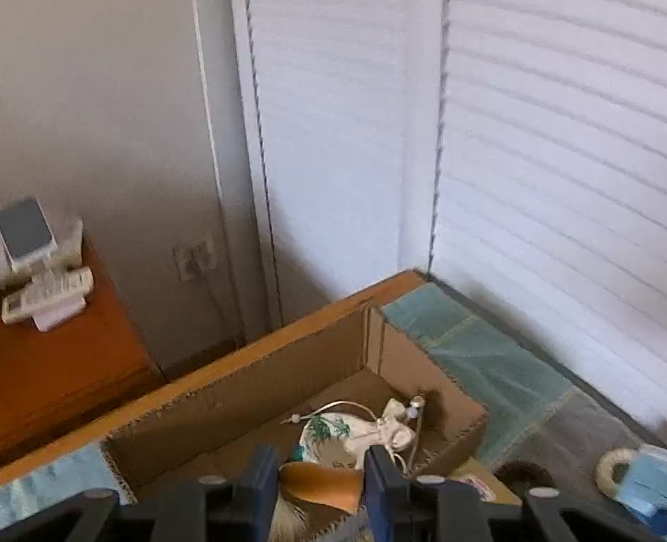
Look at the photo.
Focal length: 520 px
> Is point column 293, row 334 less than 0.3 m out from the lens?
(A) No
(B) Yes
A
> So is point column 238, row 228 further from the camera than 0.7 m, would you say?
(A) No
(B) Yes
B
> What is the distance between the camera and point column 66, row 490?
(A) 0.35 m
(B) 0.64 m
A
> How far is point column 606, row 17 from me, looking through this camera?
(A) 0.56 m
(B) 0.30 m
B
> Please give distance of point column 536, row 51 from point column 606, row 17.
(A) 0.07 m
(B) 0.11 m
A
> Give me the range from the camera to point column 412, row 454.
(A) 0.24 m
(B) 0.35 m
B
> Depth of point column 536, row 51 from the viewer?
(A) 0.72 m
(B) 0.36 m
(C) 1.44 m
B
